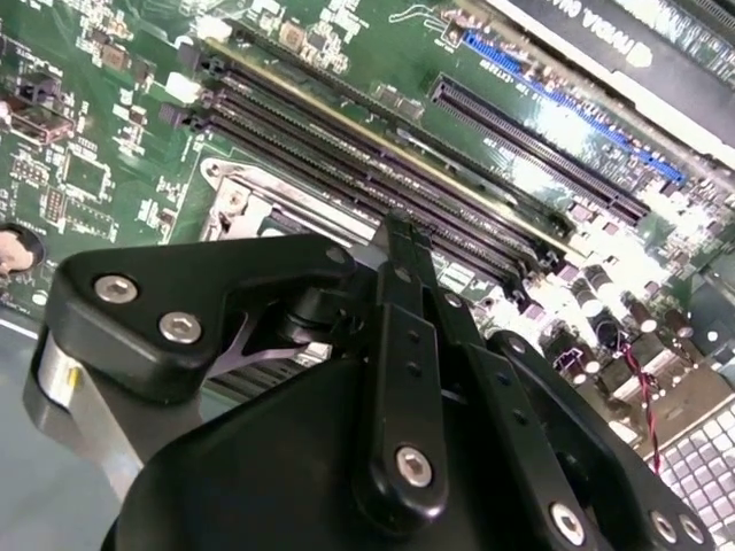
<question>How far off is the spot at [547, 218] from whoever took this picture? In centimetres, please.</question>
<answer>16.7 cm.</answer>
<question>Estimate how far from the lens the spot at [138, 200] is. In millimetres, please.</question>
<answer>185 mm.</answer>
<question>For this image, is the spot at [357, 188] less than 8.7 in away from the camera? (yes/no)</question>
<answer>Yes.</answer>
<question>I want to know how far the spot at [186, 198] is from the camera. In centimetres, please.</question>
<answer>18.3 cm.</answer>
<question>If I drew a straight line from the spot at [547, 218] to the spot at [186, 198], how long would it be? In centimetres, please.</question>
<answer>14.0 cm.</answer>
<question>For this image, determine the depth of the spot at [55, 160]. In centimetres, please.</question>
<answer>17.9 cm.</answer>
